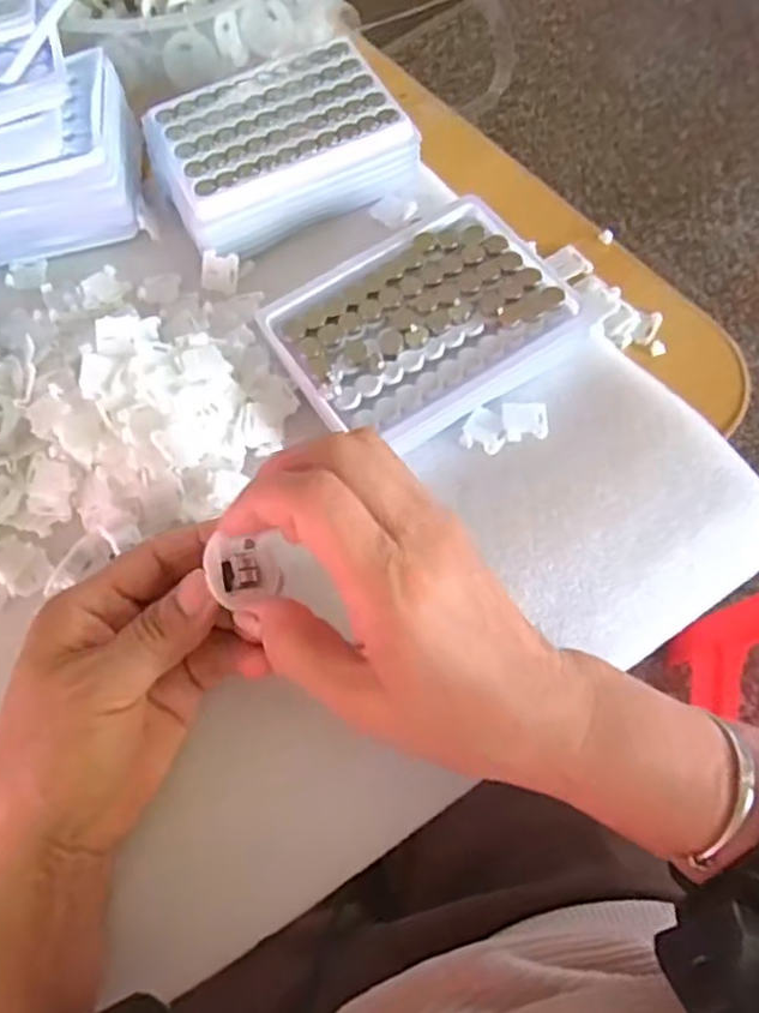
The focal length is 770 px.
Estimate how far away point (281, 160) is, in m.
0.404
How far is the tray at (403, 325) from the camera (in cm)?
36.9
